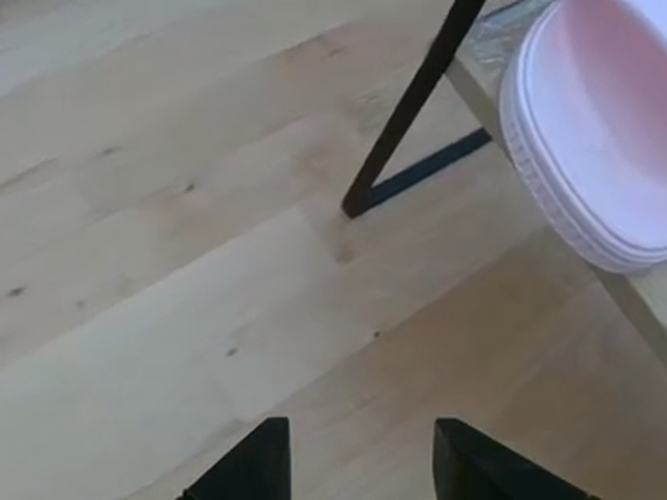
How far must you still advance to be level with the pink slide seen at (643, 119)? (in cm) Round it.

12

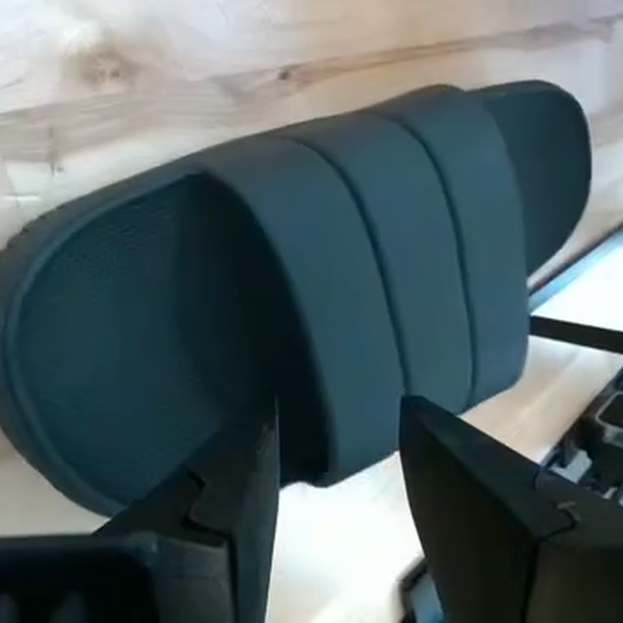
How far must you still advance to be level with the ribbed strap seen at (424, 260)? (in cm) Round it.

3

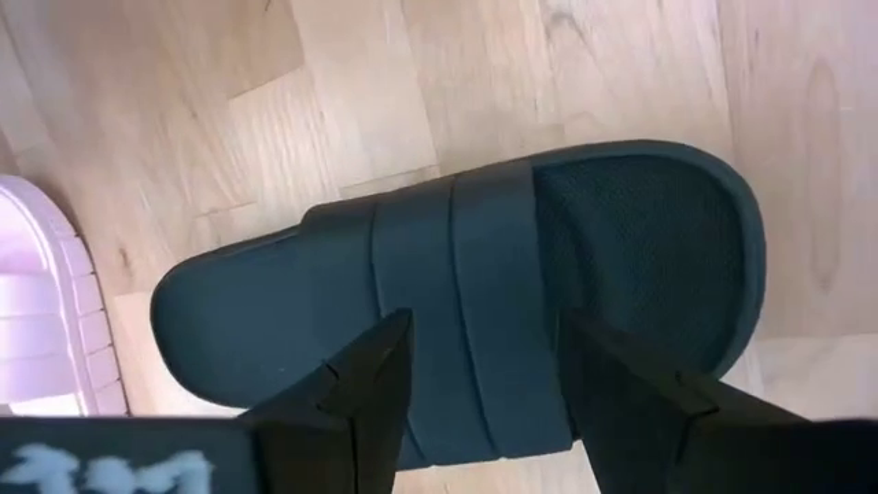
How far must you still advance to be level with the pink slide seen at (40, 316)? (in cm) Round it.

12

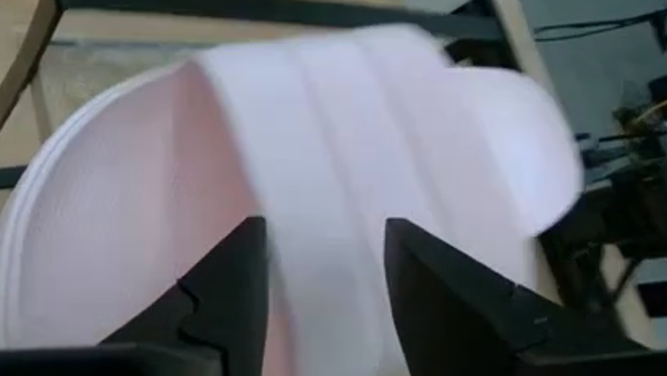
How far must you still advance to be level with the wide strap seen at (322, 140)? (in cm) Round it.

2

